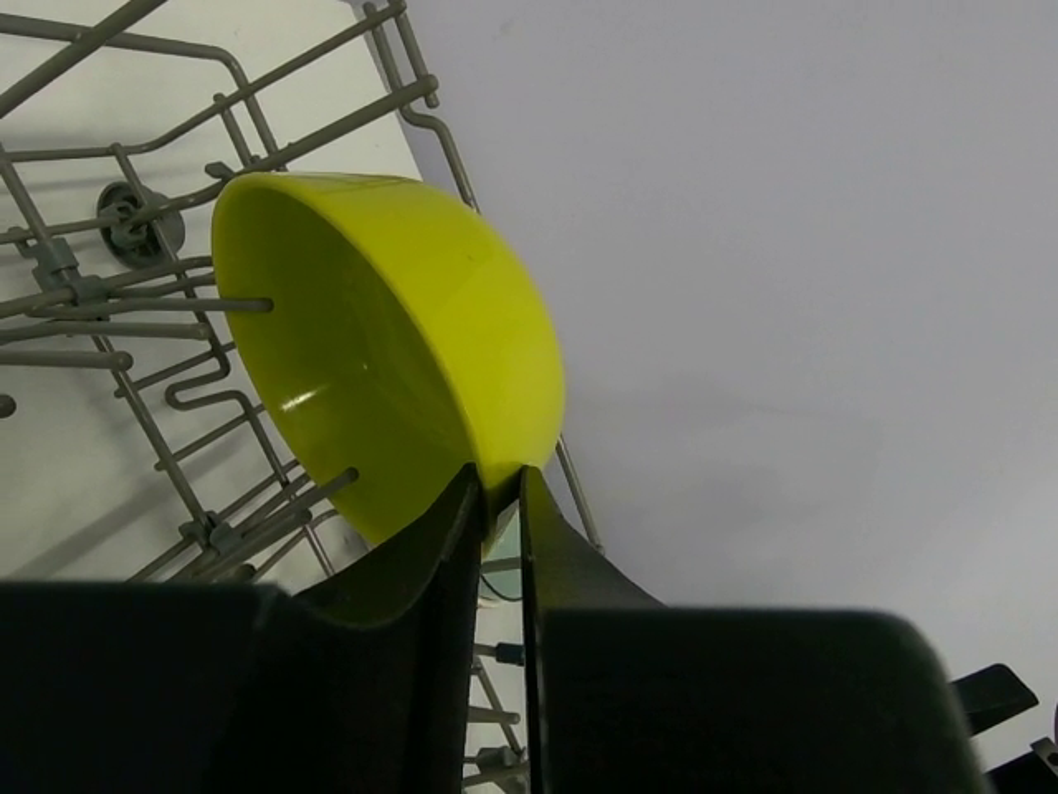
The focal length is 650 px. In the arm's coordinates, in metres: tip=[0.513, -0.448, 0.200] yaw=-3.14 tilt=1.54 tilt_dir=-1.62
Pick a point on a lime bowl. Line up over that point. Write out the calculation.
Lime bowl: at (389, 348)
Where the gripper would land: (500, 478)
Offset right in the picture: about 0.004 m
Offset up in the picture: about 0.059 m
Picture right, in the arm's axes = (cos(yaw), sin(yaw)) = (cos(-3.14), sin(-3.14)) = (-1.000, -0.002)
Picture up, in the arm's axes = (-sin(yaw), cos(yaw)) = (0.002, -1.000)
Move = offset right * picture right + offset up * picture up = 0.004 * (-1.000, -0.002) + 0.059 * (0.002, -1.000) = (-0.004, -0.059) m
Target = tip + move = (0.513, -0.448) + (-0.004, -0.059) = (0.509, -0.507) m
Distance to move = sqrt((-0.004)^2 + (-0.059)^2) = 0.059 m
Lined up to begin with (within 0.02 m)? 0.059 >= 0.02, so no
